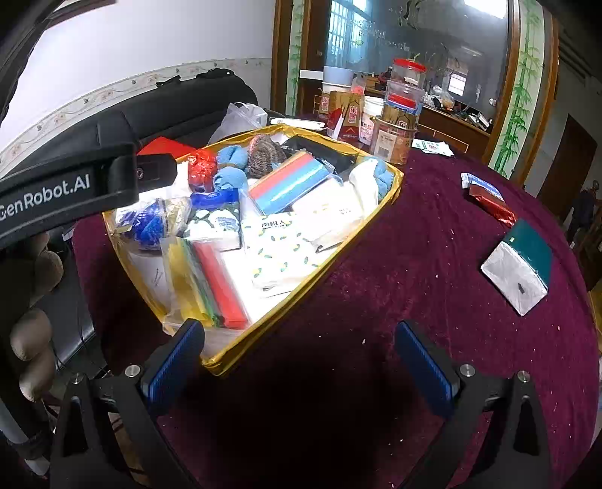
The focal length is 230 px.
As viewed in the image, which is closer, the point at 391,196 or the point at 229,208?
the point at 229,208

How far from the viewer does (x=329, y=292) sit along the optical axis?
19.1 centimetres

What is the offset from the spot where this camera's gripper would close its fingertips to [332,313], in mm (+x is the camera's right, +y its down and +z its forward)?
(25, 11, 47)

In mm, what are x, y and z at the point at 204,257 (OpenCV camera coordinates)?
(-73, 3, 168)

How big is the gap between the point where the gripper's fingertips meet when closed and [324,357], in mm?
45

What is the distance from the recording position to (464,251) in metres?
0.243

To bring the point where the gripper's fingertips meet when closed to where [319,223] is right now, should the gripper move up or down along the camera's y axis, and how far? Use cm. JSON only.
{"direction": "up", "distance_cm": 6.2}

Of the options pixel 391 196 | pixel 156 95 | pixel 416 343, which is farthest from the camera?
pixel 156 95

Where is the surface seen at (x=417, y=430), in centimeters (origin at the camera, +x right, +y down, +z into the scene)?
(8.1, 12.3, 11.0)

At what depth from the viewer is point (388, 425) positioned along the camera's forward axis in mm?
114

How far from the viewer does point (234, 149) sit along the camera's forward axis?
263 mm

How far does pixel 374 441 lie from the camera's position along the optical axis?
0.107 meters

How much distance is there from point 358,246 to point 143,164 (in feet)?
0.666

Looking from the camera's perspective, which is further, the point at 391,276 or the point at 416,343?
the point at 391,276

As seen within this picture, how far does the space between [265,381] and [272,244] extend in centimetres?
10.5

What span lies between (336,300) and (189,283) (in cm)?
11.3

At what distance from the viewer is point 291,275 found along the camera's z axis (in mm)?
170

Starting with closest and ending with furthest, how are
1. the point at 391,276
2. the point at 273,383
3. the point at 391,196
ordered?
the point at 273,383 → the point at 391,276 → the point at 391,196

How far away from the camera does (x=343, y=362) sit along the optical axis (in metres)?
0.148

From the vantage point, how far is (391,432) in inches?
4.36

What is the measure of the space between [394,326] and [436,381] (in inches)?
4.41

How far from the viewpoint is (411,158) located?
0.447m

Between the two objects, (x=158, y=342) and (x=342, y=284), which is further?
(x=342, y=284)

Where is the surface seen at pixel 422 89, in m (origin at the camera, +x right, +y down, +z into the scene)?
(0.298, -0.398, 0.399)

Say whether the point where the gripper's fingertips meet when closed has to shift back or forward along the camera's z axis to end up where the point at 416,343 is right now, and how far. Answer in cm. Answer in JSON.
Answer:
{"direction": "back", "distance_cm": 4.7}

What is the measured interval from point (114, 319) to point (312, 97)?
5.190 feet

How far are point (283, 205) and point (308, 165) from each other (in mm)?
54
